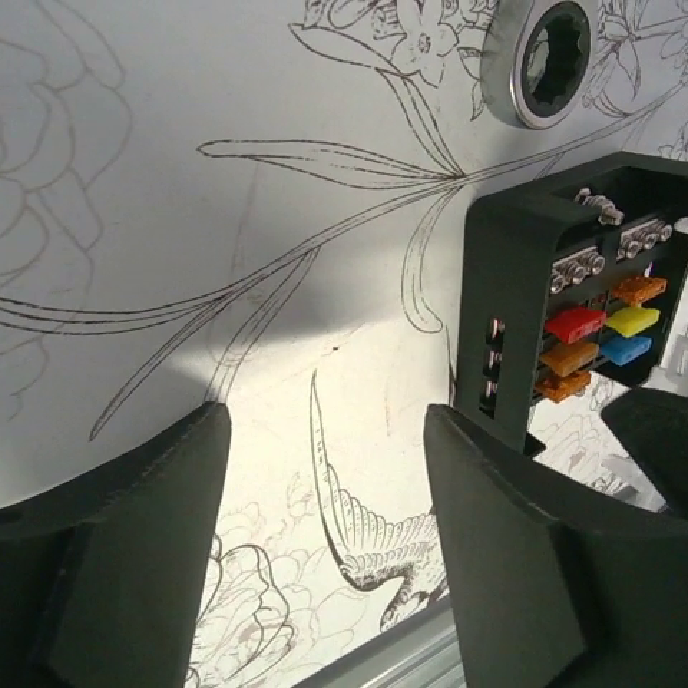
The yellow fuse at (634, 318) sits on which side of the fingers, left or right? right
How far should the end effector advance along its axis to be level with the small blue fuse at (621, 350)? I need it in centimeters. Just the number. 4.5
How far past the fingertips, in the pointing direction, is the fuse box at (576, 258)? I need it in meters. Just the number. 0.046
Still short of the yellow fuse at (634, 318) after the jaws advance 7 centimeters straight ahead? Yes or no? No
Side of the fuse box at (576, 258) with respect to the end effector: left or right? right
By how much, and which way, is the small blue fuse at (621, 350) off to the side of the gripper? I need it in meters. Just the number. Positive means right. 0.112
